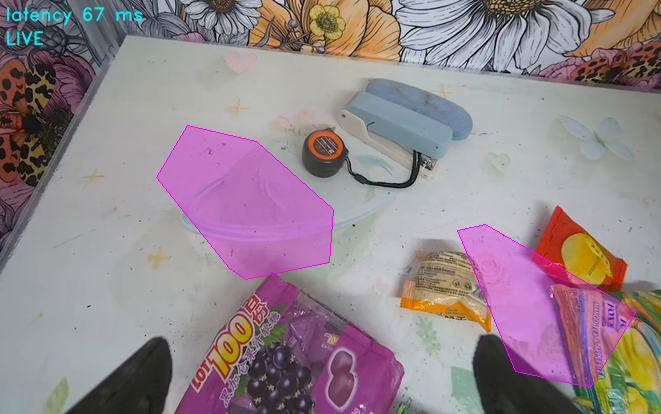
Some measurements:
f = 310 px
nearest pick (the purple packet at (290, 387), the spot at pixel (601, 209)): the purple packet at (290, 387)
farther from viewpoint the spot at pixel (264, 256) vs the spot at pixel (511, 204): the spot at pixel (511, 204)
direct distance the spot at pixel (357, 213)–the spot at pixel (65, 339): 13 inches
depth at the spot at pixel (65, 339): 12 inches
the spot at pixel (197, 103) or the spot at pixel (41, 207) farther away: the spot at pixel (197, 103)
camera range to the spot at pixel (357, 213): 16 inches
